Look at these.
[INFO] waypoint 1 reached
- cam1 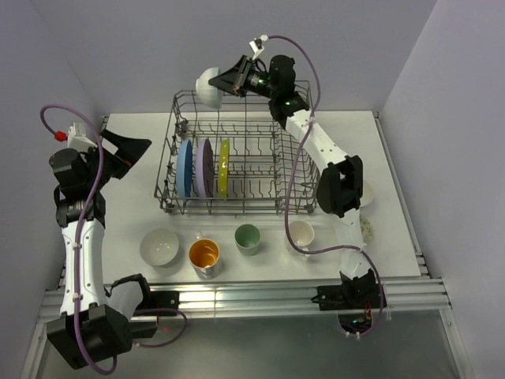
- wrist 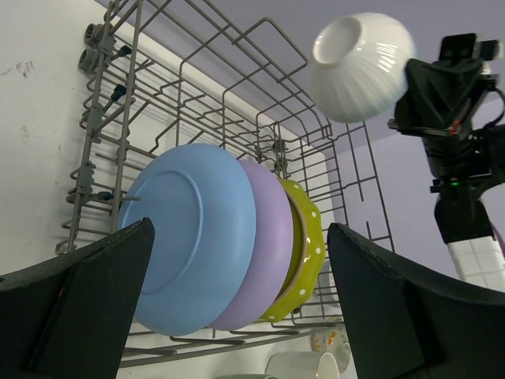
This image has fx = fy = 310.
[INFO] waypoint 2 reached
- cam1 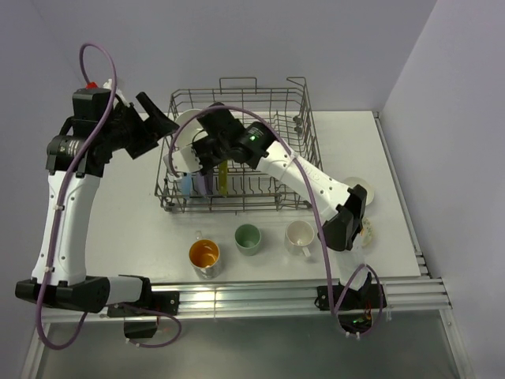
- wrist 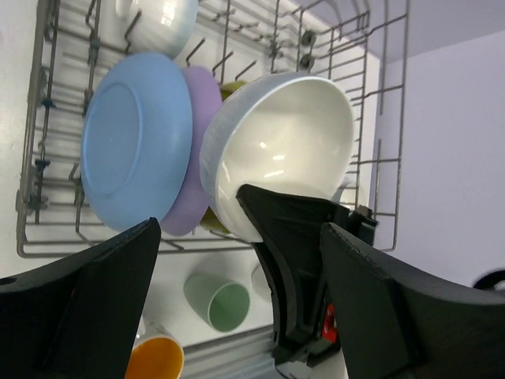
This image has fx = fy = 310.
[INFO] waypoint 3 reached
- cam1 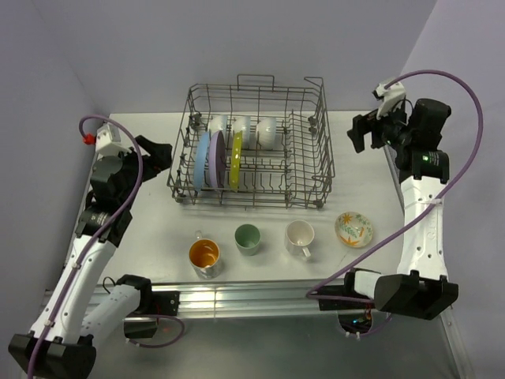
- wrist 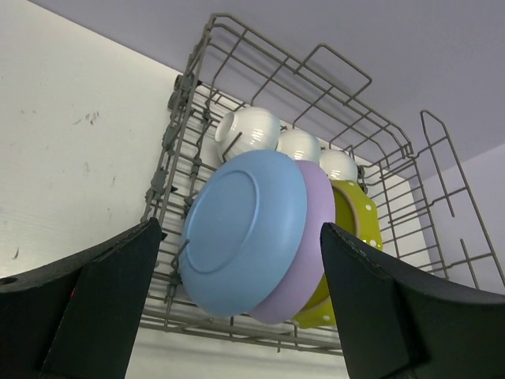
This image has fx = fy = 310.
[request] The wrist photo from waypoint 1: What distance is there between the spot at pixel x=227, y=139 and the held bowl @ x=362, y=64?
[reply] Just about 0.375 m.
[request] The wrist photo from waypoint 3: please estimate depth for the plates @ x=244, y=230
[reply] About 0.300 m from the camera.
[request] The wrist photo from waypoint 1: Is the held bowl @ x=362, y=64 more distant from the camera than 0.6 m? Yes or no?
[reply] no
